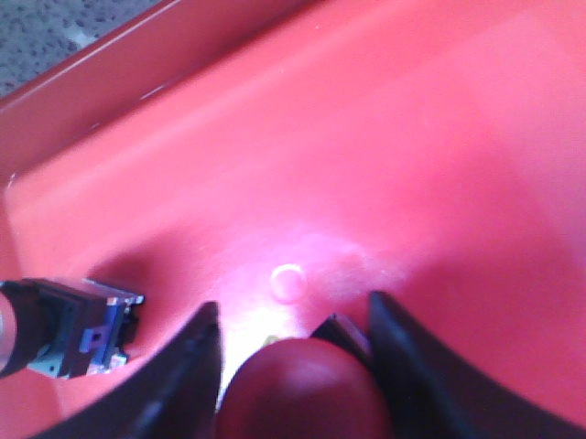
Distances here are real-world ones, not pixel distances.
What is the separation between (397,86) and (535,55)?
2.02 inches

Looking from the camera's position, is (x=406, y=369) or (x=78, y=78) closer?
(x=406, y=369)

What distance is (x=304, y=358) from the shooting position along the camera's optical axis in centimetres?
9.2

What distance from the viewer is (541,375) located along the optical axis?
0.152 m

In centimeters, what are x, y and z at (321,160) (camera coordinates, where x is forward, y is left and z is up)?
(18.6, -1.1, 2.1)

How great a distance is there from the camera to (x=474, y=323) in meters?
0.160

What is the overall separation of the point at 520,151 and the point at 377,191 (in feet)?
0.176

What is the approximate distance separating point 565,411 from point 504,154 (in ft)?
0.295

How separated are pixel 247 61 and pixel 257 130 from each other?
3.3cm

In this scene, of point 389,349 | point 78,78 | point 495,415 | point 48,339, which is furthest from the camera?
point 78,78

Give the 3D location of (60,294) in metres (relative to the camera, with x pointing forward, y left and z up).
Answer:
(0.160, 0.083, -0.030)

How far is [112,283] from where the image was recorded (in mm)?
201

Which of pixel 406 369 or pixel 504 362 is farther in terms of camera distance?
pixel 504 362

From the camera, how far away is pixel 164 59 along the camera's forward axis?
7.49 inches

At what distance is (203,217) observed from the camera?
19.6cm

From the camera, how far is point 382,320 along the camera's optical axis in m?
0.099

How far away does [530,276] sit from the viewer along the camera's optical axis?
15.8 centimetres

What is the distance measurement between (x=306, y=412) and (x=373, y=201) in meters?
0.105

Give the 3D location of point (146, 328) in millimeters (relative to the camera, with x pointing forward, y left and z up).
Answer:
(192, 64, -51)

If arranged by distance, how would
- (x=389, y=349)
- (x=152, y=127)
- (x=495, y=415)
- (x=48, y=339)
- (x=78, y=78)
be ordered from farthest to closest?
1. (x=152, y=127)
2. (x=78, y=78)
3. (x=48, y=339)
4. (x=389, y=349)
5. (x=495, y=415)

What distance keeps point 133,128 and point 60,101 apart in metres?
0.033

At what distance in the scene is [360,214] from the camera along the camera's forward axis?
0.585ft

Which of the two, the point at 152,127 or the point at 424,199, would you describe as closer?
the point at 424,199
